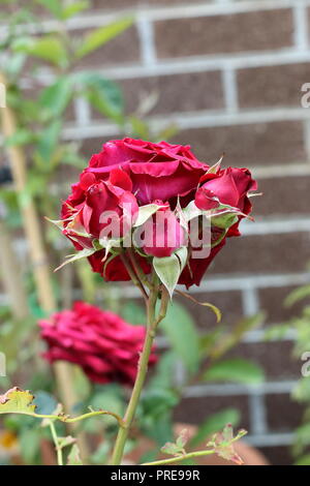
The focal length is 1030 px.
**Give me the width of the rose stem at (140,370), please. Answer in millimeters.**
6 mm

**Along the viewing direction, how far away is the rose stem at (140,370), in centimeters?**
67.9 cm

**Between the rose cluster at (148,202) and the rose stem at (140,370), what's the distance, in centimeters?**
11.2 cm

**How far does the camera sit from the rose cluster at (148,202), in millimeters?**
664 mm

